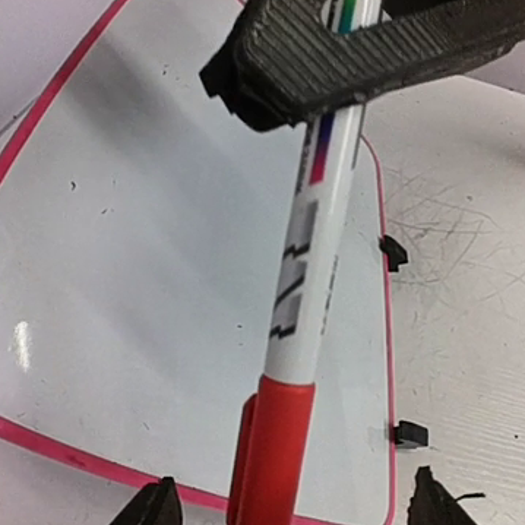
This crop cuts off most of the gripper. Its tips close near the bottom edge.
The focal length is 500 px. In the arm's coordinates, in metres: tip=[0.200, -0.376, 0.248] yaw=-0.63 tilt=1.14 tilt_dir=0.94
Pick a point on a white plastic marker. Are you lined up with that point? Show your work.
White plastic marker: at (275, 416)
Going straight down, the gripper lands at: (299, 501)
Offset right in the picture ≈ -0.004 m
Offset up in the picture ≈ 0.013 m
Picture right, in the arm's axes = (cos(yaw), sin(yaw)) = (cos(-0.63), sin(-0.63)) = (0.808, -0.589)
Picture up, in the arm's axes = (-sin(yaw), cos(yaw)) = (0.589, 0.808)
Move = offset right × picture right + offset up × picture up = -0.004 × (0.808, -0.589) + 0.013 × (0.589, 0.808) = (0.004, 0.013) m
Goal = tip + move = (0.200, -0.376) + (0.004, 0.013) = (0.204, -0.363) m
Length of the move = √(0.004² + 0.013²) = 0.014 m
Lined up (within 0.02 m)? 0.014 < 0.02, so yes
